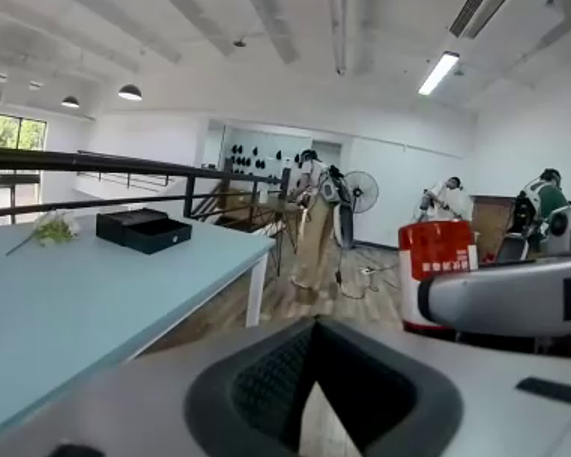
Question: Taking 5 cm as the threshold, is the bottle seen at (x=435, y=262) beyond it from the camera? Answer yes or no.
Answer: yes

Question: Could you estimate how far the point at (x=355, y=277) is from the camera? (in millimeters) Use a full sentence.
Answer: Along the camera's viewing axis, the point at (x=355, y=277) is 2721 mm out.

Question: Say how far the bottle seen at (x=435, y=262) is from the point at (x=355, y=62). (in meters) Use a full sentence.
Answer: Between the bottle seen at (x=435, y=262) and the point at (x=355, y=62), the distance is 4.751 m.

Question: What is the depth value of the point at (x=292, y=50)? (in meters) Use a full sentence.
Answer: The depth of the point at (x=292, y=50) is 3.661 m.

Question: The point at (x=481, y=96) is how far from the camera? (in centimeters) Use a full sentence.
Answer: Looking through the camera, the point at (x=481, y=96) is about 272.8 cm away.

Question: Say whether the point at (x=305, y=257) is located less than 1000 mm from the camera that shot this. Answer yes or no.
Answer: no

